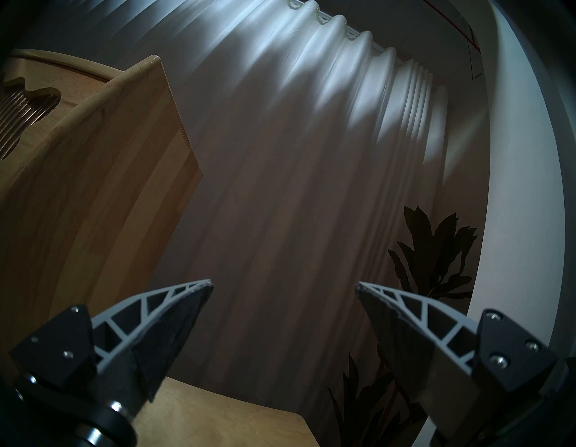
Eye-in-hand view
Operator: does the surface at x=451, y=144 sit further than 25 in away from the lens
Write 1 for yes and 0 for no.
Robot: 1
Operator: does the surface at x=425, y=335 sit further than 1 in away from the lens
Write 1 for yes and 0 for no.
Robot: 1
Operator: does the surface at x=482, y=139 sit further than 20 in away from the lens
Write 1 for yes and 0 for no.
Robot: 1
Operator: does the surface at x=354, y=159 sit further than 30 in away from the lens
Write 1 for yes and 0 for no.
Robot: 1
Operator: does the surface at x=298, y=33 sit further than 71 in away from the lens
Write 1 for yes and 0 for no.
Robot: 0
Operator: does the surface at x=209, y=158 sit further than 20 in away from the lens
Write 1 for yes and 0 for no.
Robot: 1
